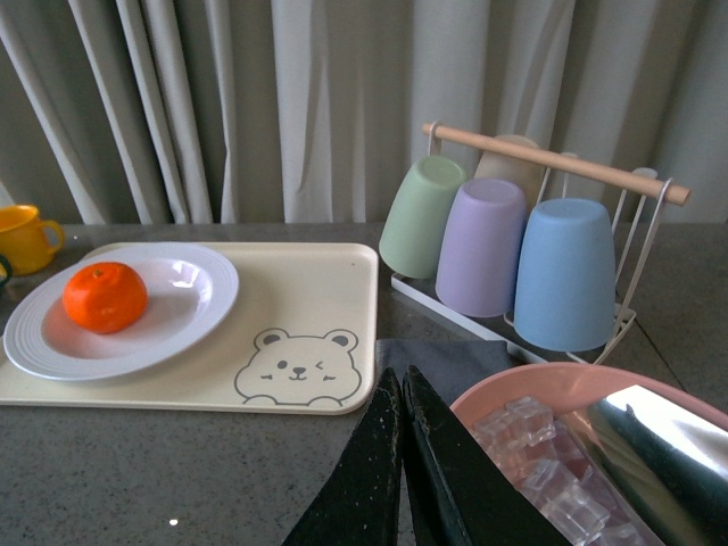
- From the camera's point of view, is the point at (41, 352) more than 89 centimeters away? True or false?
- False
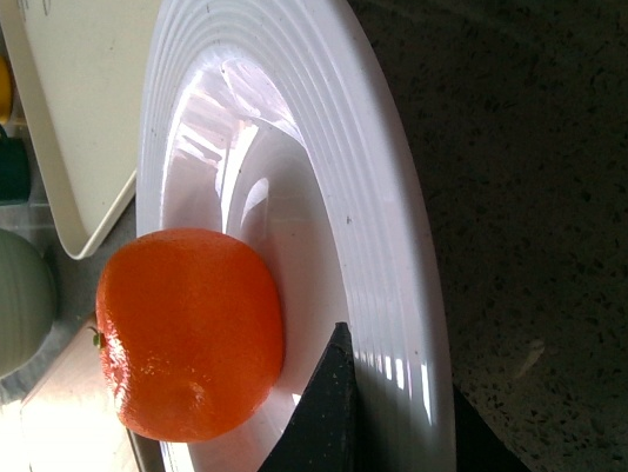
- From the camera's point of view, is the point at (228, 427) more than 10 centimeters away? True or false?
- True
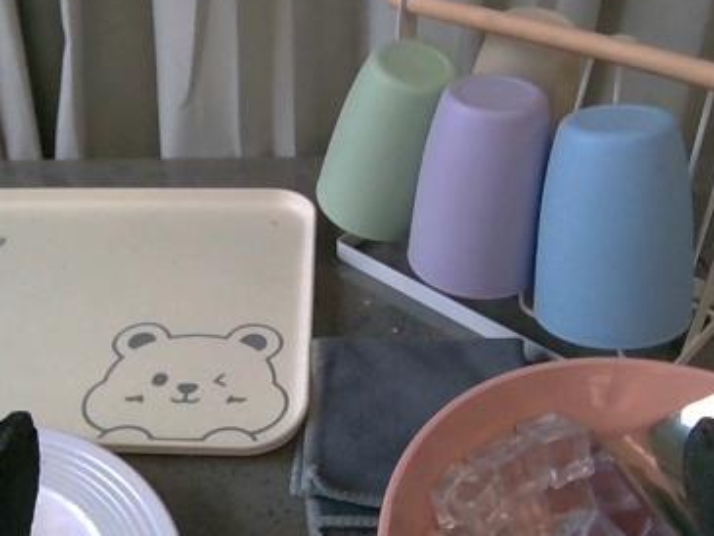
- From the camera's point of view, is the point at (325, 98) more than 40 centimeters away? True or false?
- True
